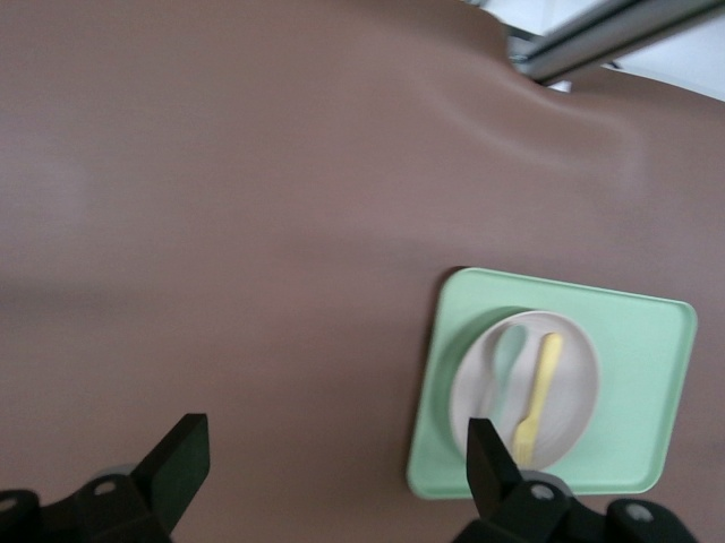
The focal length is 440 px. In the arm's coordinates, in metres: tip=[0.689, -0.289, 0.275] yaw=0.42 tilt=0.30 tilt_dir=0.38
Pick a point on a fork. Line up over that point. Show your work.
Fork: pixel (549, 351)
Spot straight below the gripper: (273, 315)
Gap right in the image ≈ 0.311 m
Gap up in the image ≈ -0.064 m
Image right, in the arm's axes = (cos(yaw), sin(yaw)) = (cos(0.42), sin(0.42)) = (0.913, 0.408)
Image up, in the arm's axes = (-sin(yaw), cos(yaw)) = (-0.408, 0.913)
Move = gap right * image right + gap up * image up = 0.311 * (0.913, 0.408) + (-0.064) * (-0.408, 0.913) = (0.310, 0.068) m
Target = tip + move = (0.689, -0.289) + (0.310, 0.068) = (0.999, -0.221) m
Distance to move = sqrt(0.310^2 + 0.068^2) = 0.317 m
Already lined up (within 0.02 m)? 0.317 >= 0.02, so no
